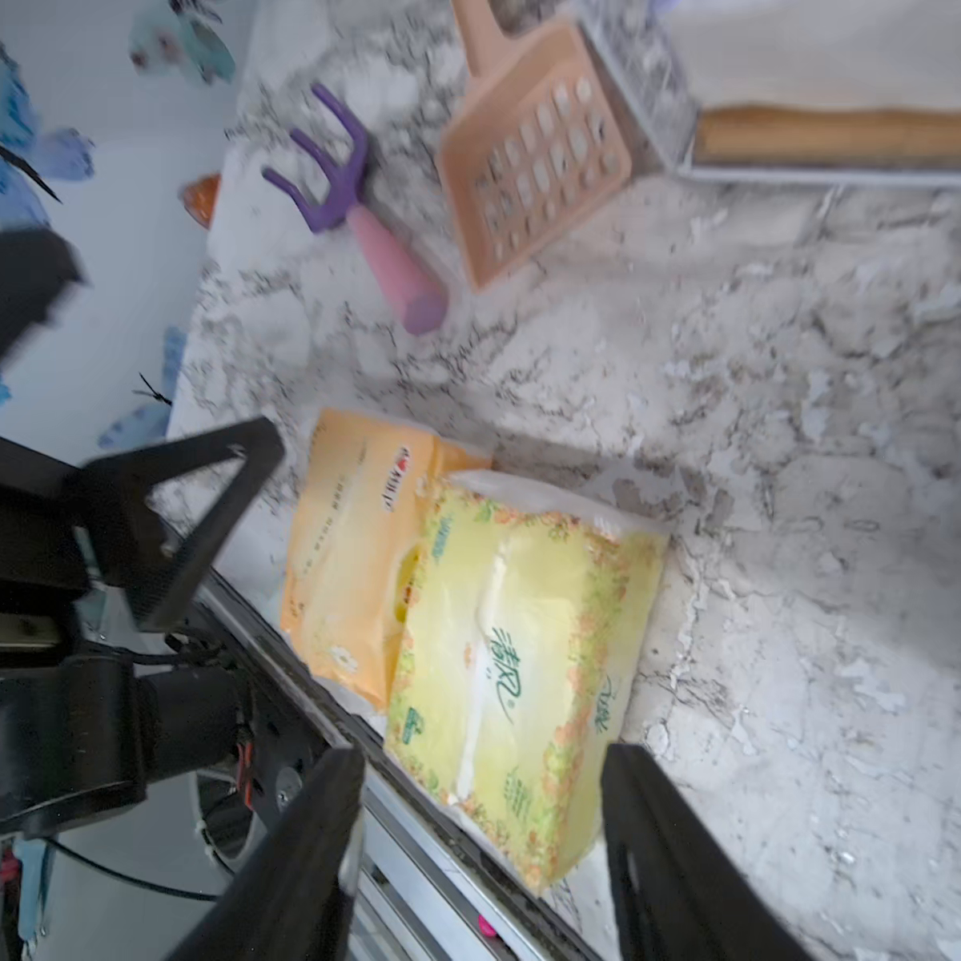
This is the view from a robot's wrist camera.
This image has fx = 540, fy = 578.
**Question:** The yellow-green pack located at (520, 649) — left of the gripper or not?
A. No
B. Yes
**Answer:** A

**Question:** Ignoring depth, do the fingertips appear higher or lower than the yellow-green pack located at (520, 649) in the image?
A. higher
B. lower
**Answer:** B

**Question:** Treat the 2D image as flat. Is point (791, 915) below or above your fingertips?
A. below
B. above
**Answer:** A

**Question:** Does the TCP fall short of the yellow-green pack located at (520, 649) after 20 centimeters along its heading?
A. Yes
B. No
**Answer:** B

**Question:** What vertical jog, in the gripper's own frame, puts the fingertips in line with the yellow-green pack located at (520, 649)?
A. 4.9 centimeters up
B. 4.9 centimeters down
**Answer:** B

